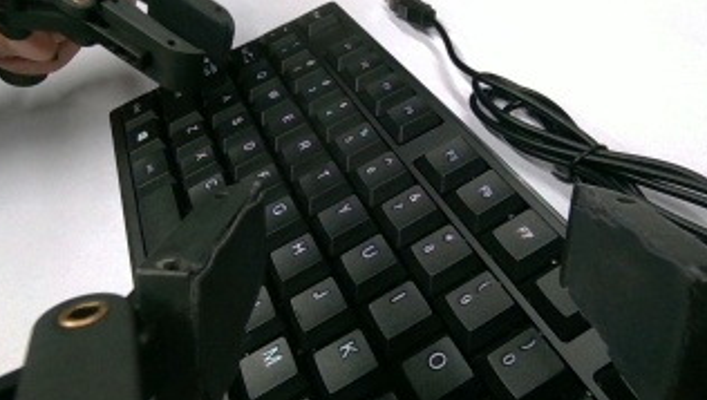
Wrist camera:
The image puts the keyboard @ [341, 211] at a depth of 15.9 cm.
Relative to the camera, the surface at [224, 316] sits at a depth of 7.4 cm.
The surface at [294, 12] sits 29.0 cm from the camera.
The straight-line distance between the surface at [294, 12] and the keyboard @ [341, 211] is 17.8 cm.
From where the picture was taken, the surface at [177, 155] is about 20.2 cm away.
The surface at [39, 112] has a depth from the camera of 28.3 cm.
